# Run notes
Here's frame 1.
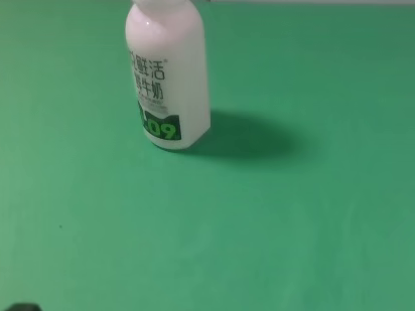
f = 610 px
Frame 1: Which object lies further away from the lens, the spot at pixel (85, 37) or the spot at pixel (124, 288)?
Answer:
spot at pixel (85, 37)
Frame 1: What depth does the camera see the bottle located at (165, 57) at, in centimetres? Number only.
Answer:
43.9
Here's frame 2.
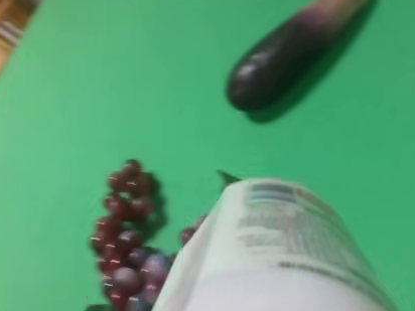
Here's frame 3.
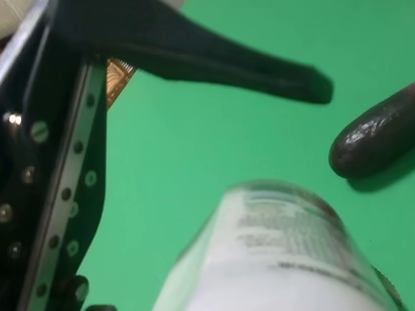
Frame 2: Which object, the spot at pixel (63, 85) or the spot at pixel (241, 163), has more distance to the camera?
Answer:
spot at pixel (63, 85)
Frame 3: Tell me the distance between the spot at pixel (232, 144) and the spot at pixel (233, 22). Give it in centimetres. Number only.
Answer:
20.0
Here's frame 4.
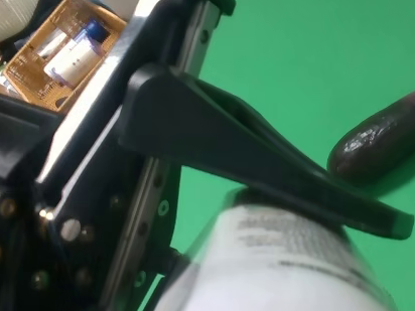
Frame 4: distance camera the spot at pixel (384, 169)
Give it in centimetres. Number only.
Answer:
49.4
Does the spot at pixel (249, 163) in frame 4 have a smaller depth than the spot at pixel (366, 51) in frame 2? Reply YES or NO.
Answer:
YES
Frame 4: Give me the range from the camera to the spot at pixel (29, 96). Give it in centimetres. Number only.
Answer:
147.1
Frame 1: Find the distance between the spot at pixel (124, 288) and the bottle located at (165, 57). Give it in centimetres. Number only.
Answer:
16.3
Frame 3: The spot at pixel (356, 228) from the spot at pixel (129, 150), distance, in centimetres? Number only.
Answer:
35.2
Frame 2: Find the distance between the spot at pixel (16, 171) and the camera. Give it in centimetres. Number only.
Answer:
71.3
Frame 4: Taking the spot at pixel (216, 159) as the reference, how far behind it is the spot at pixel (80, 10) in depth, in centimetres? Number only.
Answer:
134.3
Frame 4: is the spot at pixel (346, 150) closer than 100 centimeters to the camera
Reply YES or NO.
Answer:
YES
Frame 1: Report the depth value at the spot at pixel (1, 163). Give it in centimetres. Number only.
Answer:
51.2
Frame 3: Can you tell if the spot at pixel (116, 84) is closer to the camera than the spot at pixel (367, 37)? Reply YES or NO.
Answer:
NO
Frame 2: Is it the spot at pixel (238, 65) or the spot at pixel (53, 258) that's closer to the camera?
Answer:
spot at pixel (238, 65)
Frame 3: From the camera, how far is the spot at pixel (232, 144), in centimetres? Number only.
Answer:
65.6
